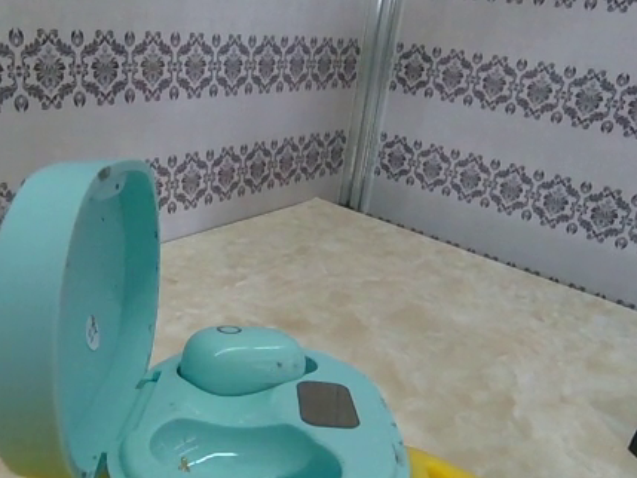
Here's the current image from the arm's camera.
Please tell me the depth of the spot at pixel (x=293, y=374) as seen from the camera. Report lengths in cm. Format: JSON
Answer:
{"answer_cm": 10}
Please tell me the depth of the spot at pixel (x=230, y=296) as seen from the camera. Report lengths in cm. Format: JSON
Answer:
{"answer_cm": 59}
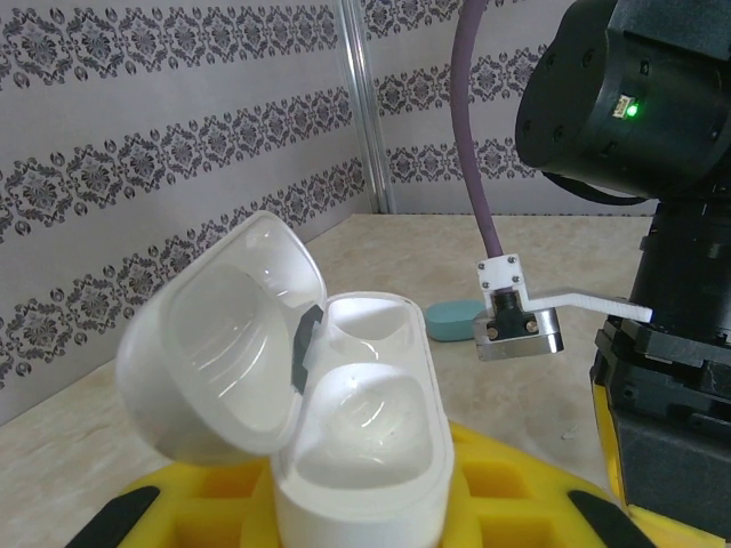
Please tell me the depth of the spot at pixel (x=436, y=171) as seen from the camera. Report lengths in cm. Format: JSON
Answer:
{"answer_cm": 86}
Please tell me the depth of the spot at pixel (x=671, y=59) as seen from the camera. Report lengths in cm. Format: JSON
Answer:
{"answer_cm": 16}
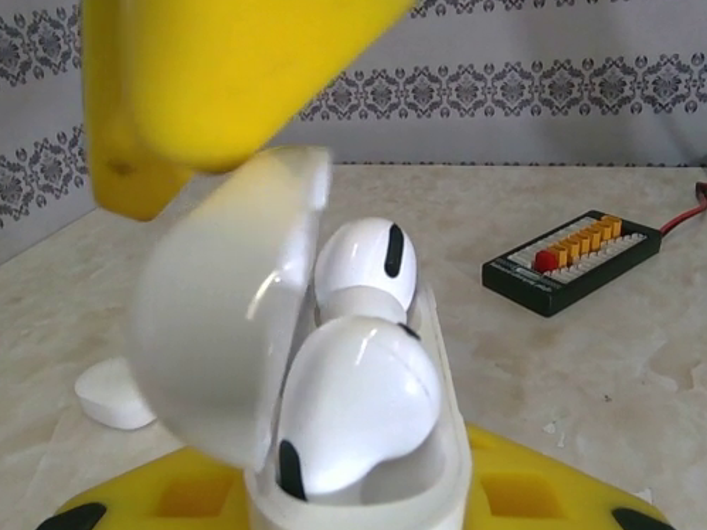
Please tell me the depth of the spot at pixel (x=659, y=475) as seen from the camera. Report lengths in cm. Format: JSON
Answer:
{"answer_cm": 28}
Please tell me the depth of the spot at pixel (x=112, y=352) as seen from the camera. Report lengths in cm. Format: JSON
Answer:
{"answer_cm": 43}
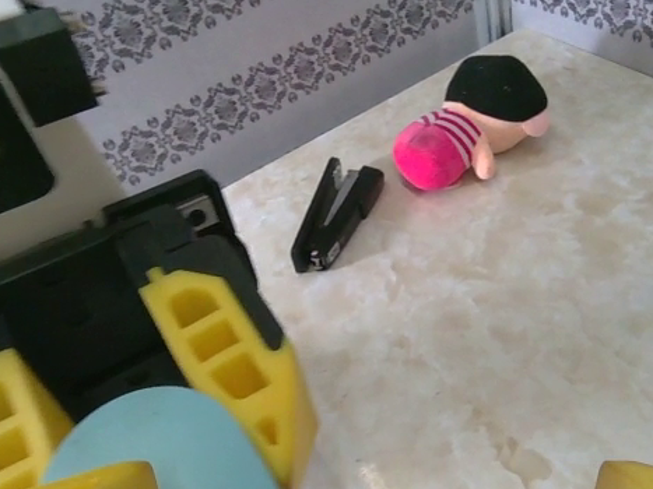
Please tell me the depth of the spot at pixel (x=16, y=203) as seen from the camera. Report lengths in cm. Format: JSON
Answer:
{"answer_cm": 13}
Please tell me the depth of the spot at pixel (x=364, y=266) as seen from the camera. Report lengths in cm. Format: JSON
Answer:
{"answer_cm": 57}
